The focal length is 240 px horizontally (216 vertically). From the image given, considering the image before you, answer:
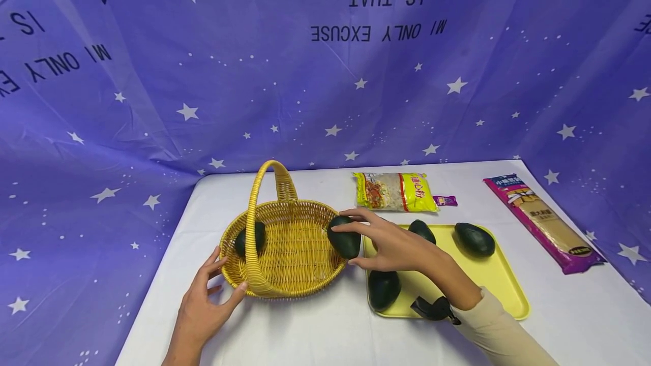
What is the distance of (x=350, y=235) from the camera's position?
1.401ft

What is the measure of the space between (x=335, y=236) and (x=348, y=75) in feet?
1.192

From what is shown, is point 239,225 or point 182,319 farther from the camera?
point 239,225

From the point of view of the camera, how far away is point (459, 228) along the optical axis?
1.765 feet

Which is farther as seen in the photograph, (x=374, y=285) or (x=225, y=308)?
(x=374, y=285)

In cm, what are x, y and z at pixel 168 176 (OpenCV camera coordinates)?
(-37.6, -2.0, 56.6)

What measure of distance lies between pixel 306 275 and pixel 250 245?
0.812ft

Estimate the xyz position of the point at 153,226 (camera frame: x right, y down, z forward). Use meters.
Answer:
(-0.422, 0.116, 0.580)

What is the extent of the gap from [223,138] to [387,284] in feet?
1.762

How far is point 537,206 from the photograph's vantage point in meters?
0.600

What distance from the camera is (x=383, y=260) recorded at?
1.266 feet

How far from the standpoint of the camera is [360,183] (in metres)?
0.659

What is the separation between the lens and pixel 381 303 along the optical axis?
1.438 feet

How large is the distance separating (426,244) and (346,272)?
217mm

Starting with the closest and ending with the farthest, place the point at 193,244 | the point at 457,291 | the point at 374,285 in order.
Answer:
the point at 457,291
the point at 374,285
the point at 193,244

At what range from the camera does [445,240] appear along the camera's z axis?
1.869 feet

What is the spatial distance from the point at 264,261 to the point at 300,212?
0.482 feet

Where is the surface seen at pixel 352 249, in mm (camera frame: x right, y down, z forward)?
(46, 132, 427)

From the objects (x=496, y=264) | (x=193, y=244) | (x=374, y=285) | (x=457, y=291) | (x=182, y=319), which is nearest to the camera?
(x=457, y=291)

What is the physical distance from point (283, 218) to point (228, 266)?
173 mm

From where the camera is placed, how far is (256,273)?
314mm

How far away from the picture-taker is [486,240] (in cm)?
50.2

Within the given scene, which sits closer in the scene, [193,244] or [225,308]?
[225,308]
